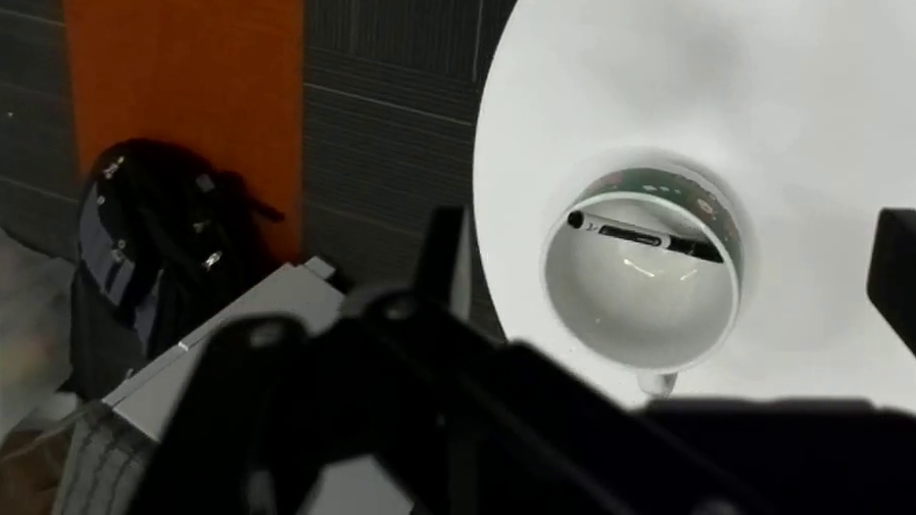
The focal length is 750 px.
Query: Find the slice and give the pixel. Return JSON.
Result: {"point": null}
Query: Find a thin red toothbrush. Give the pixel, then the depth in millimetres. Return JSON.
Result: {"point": null, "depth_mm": null}
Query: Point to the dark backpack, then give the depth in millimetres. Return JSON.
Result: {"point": [158, 249], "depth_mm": 1490}
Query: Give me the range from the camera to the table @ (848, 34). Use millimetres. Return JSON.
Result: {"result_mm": 439}
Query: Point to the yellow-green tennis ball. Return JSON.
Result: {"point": null}
